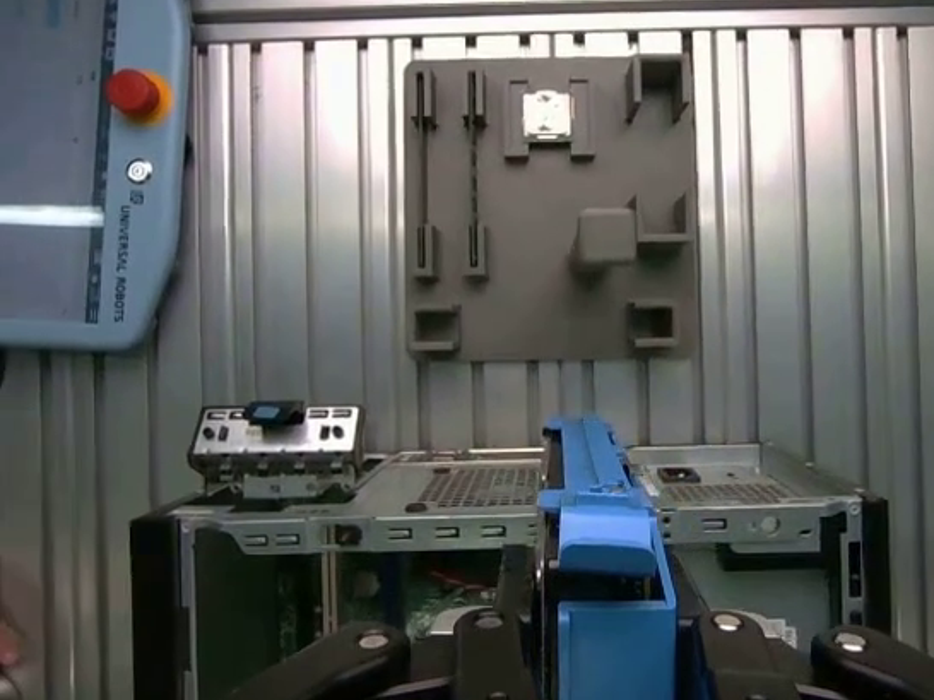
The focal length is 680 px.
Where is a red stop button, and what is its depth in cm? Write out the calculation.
Location: (130, 89)
Edge pixels: (118, 109), (149, 77)
Span in pixels = sqrt((149 - 118)**2 + (109 - 77)**2) = 45 px
Physical span ~ 2.9 cm
Distance = focal length * physical span / span in pixels = 680 * 2.9 / 45 = 43.8 cm
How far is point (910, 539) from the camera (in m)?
0.482
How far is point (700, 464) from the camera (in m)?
0.462
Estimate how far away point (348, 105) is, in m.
0.489
